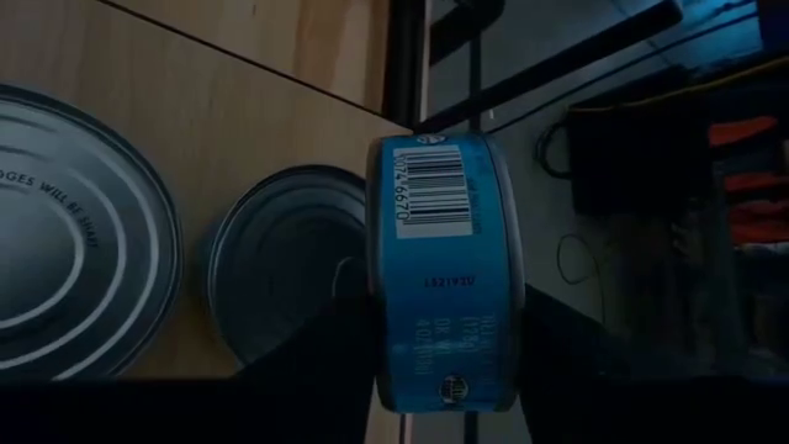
What would you say the width of the round blue-labelled tuna tin seen at 445,258 is?
A: 0.6 inches
B: 1.3 inches
C: 0.3 inches
D: 2.8 inches
-> B
Please estimate the real-world length of the round blue-labelled tuna tin seen at 445,258, taking its longest visible dimension.
A: 2.6 inches
B: 3.9 inches
-> A
What distance separates the round blue-labelled tuna tin seen at 445,258 from the camera?
A: 6.6 inches
B: 3.4 inches
-> B
How far off is the silver-lidded tin seen at 89,222 from whoever took this picture?
A: 2.7 inches
B: 4.5 inches
-> B
